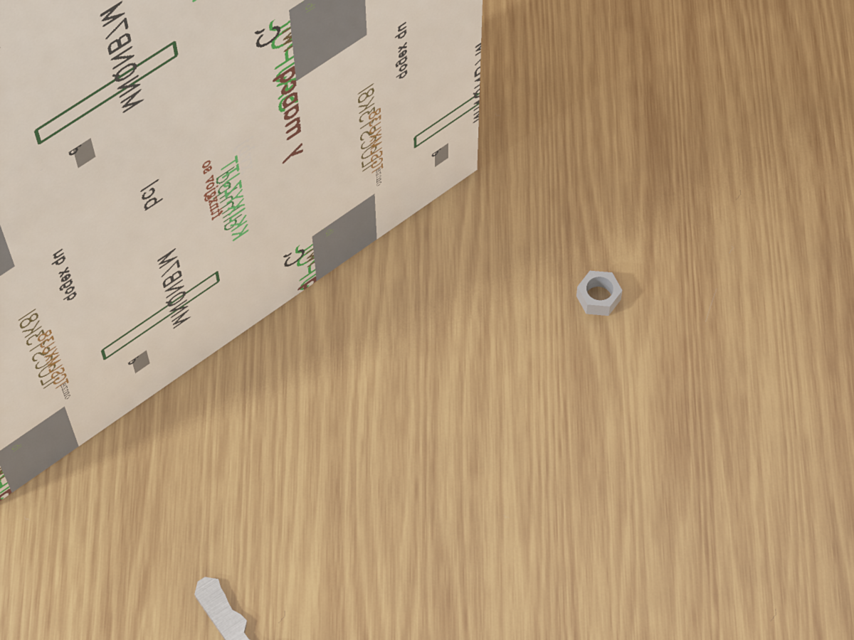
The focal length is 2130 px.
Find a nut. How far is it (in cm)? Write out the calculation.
Pixel: (603, 282)
Edge pixels: (577, 291), (621, 295)
Span in pixels = sqrt((621 - 577)^2 + (295 - 291)^2) = 44 px
Actual span ≈ 1.4 cm
Depth = focal length * actual span / span in pixels = 2130 * 1.4 / 44 = 67.8 cm
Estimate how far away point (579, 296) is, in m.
0.704
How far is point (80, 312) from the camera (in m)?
0.621
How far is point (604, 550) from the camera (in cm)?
66.6
